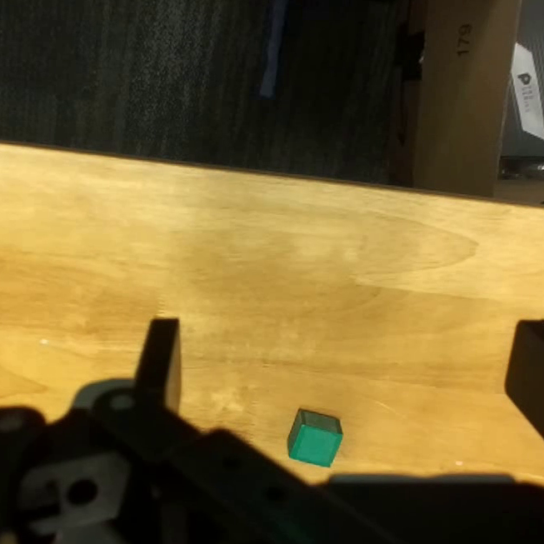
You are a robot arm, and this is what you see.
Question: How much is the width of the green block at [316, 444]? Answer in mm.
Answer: About 40mm, judging by the image.

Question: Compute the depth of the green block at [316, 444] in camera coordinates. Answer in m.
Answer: It's about 0.479m away.

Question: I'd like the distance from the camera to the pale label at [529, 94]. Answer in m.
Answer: I'd say 0.974m.

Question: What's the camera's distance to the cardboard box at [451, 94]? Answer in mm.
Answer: 863mm, roughly.

